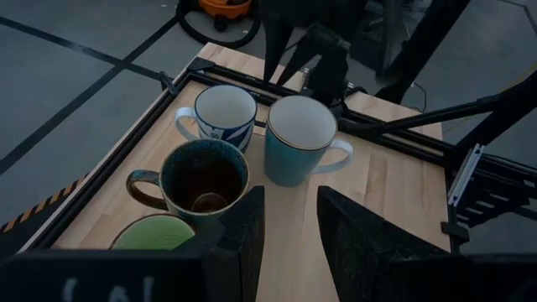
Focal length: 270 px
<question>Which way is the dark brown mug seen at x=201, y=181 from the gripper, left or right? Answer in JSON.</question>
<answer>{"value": "left"}</answer>
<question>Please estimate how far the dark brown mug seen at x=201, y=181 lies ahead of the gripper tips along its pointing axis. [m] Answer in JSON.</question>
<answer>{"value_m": 0.238}</answer>
